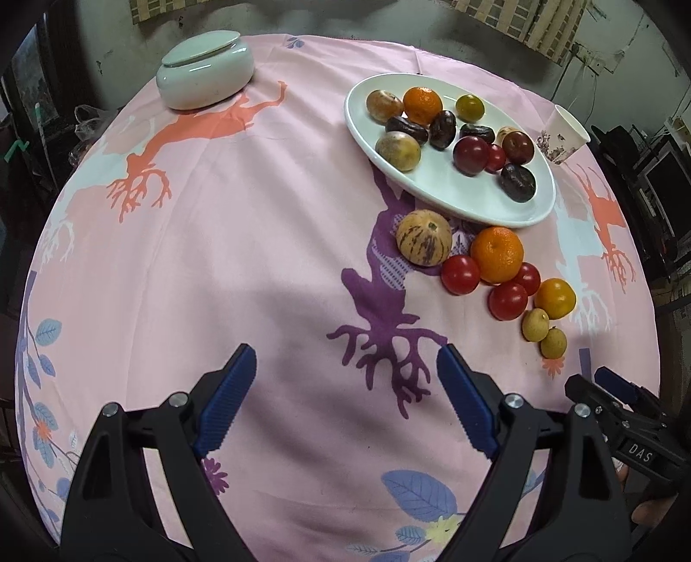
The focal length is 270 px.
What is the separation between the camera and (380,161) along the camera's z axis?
19.4 cm

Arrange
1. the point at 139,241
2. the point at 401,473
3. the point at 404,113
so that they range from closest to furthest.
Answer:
the point at 401,473, the point at 139,241, the point at 404,113

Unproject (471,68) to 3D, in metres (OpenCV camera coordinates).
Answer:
(0.257, -0.422, 0.373)

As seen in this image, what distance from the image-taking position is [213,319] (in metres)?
0.165

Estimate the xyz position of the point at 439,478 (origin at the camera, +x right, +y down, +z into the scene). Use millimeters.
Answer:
(66, 144, 138)

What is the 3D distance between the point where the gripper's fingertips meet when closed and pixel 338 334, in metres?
0.042

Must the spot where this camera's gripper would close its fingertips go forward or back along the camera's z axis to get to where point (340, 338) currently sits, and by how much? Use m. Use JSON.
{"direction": "forward", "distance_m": 0.041}

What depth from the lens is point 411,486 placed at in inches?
5.34

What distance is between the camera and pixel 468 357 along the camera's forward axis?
6.89 inches

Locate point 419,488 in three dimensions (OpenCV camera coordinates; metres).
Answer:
(0.051, 0.148, 0.135)

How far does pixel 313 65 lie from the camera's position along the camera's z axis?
0.292 m

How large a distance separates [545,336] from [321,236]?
7.93 inches

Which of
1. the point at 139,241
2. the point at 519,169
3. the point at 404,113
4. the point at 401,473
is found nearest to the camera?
the point at 401,473

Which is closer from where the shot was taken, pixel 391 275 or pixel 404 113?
pixel 391 275

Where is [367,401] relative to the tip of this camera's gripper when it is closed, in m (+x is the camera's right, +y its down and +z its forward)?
(0.014, 0.047, 0.027)

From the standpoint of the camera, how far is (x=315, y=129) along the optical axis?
24.4 centimetres

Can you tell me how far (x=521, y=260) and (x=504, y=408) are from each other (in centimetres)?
14.8

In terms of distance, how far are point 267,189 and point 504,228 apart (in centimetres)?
19.6

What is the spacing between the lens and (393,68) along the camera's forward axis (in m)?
0.318

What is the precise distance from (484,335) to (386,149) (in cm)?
17.1

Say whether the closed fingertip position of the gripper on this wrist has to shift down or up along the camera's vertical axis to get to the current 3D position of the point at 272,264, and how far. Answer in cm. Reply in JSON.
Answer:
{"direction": "up", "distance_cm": 4.3}

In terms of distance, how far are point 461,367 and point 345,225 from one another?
14.1 cm

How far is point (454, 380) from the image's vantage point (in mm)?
96

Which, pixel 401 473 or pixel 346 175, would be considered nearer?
pixel 401 473

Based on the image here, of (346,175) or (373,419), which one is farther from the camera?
(346,175)

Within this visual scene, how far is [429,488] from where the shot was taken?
13.5 cm

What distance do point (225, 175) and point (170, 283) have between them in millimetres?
109
